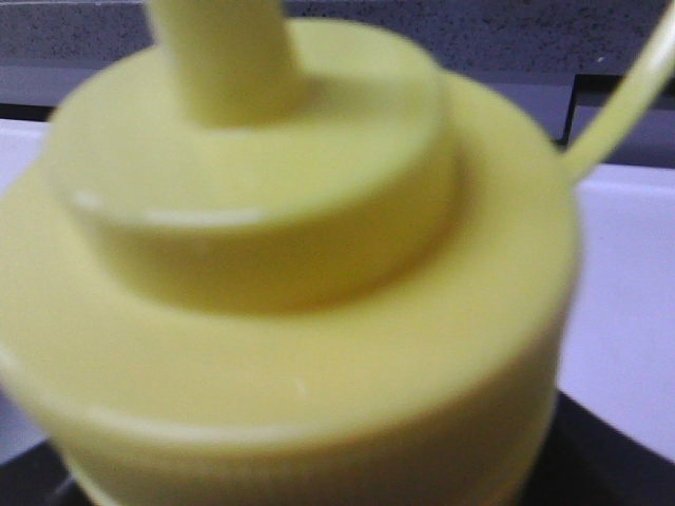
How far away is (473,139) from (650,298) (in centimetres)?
21.0

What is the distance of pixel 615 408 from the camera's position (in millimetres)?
202

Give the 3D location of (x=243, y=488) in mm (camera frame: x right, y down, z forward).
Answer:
(-8, 23, 48)

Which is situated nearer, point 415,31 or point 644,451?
point 644,451

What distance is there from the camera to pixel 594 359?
21.7 cm

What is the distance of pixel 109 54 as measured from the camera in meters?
0.352

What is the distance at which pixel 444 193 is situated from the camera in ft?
0.197

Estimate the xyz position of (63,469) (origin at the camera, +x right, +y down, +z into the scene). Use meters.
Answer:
(-0.036, 0.030, 0.070)

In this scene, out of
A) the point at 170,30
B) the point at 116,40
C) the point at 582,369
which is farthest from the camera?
the point at 116,40

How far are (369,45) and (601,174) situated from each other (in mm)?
270

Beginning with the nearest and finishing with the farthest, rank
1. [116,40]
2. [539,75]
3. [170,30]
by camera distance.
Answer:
1. [170,30]
2. [539,75]
3. [116,40]

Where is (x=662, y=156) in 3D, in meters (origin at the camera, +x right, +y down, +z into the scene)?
(0.189, -0.048, 0.301)

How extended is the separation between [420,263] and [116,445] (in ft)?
0.115

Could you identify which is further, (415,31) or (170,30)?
(415,31)

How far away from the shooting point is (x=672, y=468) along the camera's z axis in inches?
2.70

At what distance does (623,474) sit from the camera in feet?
0.220

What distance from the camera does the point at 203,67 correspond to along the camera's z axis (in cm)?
5.3

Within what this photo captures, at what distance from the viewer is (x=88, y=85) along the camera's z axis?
6.6 centimetres

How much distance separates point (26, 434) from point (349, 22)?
0.797 ft

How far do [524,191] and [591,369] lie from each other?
0.593 feet

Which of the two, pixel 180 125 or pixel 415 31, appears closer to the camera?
pixel 180 125

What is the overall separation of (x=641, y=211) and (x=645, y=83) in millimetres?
240

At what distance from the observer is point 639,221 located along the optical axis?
10.55 inches
